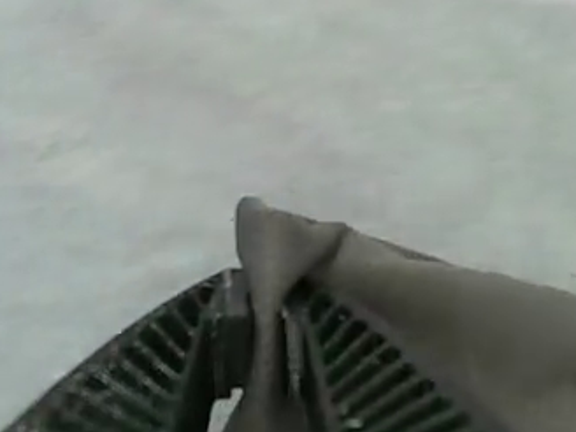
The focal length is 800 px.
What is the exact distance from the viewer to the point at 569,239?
0.339m

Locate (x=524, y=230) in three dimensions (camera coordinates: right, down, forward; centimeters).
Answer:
(9.7, 0.6, 32.9)

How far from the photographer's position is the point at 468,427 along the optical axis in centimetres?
9.2

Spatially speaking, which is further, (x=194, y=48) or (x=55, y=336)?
(x=194, y=48)

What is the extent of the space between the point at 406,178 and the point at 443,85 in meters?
0.057

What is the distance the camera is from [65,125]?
0.259 meters

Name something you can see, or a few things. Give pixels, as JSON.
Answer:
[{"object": "cloth", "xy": [492, 359]}]

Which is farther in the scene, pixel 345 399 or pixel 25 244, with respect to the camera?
pixel 25 244

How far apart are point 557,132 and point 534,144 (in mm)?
19

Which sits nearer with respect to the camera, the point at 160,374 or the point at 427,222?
the point at 160,374

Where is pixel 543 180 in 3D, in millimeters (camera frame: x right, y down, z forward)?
(112, -16, 347)

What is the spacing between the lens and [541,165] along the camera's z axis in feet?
1.153

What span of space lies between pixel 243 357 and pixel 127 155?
15.8cm

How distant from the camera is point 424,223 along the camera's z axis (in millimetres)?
308

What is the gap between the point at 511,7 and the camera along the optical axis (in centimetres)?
38.9

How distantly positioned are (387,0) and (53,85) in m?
0.160

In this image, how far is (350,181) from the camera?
0.300 m

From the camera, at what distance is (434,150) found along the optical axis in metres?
0.327
